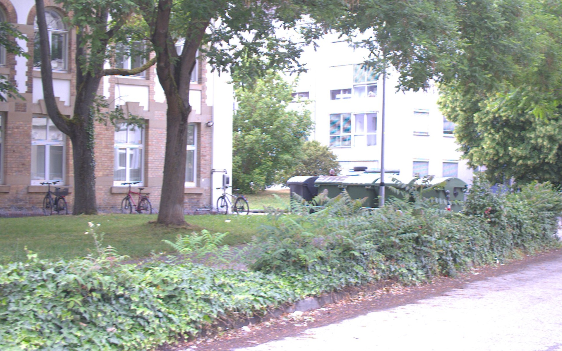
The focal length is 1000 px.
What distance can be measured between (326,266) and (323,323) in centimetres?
150

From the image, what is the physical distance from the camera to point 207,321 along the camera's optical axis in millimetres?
8113

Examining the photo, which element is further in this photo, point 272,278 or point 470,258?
point 470,258

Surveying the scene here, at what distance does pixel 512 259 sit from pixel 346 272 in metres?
6.93

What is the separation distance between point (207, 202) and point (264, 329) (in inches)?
1045

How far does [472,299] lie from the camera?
12.2 meters

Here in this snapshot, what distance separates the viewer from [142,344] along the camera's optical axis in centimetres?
724

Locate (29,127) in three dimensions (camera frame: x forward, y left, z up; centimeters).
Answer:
(3155, 786, 138)

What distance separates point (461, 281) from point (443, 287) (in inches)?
32.6

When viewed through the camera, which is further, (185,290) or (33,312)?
(185,290)

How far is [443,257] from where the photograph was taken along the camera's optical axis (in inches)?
543

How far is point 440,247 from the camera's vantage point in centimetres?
1370

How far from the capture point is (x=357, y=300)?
1109 cm

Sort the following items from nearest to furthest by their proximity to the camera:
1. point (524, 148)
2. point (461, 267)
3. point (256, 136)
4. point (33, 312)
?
point (33, 312) → point (461, 267) → point (524, 148) → point (256, 136)

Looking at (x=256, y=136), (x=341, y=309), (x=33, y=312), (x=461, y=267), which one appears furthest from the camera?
(x=256, y=136)

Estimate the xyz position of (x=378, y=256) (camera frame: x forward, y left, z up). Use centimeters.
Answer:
(1216, -121, -102)

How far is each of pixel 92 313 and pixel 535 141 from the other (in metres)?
40.2

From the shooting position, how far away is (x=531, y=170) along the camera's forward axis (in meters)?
44.9

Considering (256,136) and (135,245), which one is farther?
(256,136)

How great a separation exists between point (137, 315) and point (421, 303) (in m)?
4.93

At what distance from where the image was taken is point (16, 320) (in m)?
6.72

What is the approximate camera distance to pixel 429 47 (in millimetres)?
13343

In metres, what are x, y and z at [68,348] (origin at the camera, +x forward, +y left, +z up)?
(6.71, 1.41, -1.18)
